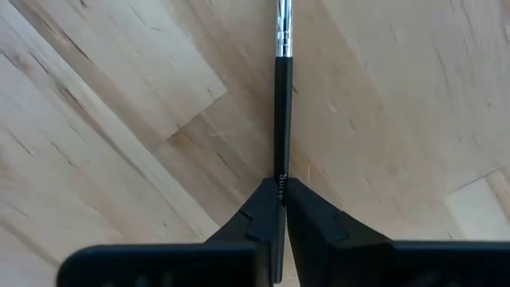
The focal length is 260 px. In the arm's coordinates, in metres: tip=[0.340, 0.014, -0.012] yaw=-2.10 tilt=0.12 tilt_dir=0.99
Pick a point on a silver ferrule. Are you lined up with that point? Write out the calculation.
Silver ferrule: pixel (284, 18)
Where the gripper would land: (285, 188)
Gap right in the image: about -0.002 m
Gap up in the image: about 0.063 m
Image right, in the arm's axes = (cos(yaw), sin(yaw)) = (cos(-2.10), sin(-2.10)) = (-0.505, -0.863)
Image up, in the arm's axes = (-sin(yaw), cos(yaw)) = (0.863, -0.505)
Move = gap right * image right + gap up * image up = -0.002 * (-0.505, -0.863) + 0.063 * (0.863, -0.505) = (0.055, -0.030) m
New position = tip + move = (0.340, 0.014) + (0.055, -0.030) = (0.395, -0.016) m
Length of the move = sqrt(0.055^2 + (-0.030)^2) = 0.063 m
Lined up (within 0.02 m)? 0.063 >= 0.02, so no
